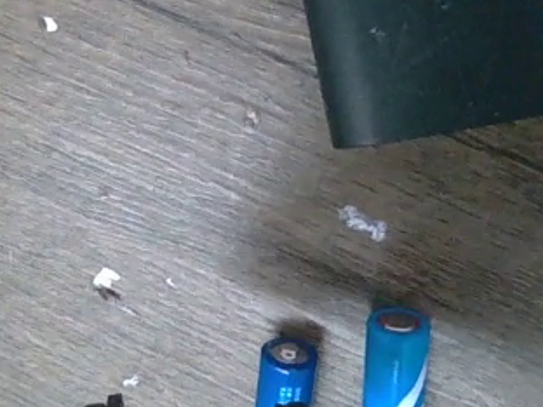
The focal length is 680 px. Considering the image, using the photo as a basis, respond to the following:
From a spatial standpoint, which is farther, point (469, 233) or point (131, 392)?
point (131, 392)

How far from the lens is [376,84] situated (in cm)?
9.7

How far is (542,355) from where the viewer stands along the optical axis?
0.378ft

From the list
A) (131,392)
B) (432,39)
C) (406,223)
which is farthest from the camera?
(131,392)

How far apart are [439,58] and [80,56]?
6.2cm

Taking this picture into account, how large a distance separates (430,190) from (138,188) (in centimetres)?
5.2

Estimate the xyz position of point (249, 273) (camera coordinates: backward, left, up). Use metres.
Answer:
(-0.124, 0.004, -0.013)

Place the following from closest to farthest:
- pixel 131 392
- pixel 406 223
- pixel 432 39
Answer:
pixel 432 39 < pixel 406 223 < pixel 131 392

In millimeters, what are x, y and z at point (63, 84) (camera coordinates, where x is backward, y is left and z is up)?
(-121, 38, 22)

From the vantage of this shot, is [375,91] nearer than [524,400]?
Yes

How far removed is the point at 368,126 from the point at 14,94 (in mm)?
68

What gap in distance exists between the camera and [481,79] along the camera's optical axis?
0.093 m

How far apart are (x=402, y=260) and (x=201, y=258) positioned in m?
0.036

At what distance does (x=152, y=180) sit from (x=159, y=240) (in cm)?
1.2

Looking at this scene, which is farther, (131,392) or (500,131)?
(131,392)

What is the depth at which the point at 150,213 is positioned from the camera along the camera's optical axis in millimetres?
125

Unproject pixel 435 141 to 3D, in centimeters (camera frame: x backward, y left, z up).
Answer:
(-10.8, -2.5, 1.0)

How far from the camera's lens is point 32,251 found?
135 mm

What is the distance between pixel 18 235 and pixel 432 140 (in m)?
0.083

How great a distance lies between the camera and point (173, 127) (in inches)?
4.67

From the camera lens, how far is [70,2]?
116 mm

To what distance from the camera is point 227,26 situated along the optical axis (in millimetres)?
110

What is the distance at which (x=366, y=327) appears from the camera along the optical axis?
0.383ft
